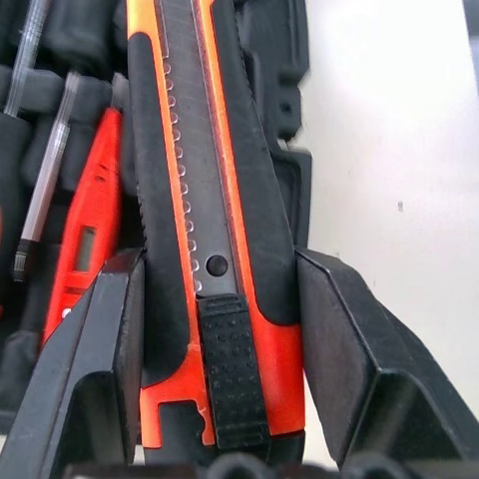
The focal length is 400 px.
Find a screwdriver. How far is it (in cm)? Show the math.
Position in the image: (89, 243)
Edge pixels: (70, 206), (118, 216)
Size in the image = sqrt((118 - 70)^2 + (216 - 206)^2) = 49 px
Real size: about 1.8 cm
Distance = focal length * real size / size in the image = 400 * 1.8 / 49 = 14.7 cm
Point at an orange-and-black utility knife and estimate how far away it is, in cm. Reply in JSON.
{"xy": [222, 388], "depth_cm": 8.7}
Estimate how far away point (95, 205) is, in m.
0.146
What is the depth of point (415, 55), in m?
0.206
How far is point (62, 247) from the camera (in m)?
0.141
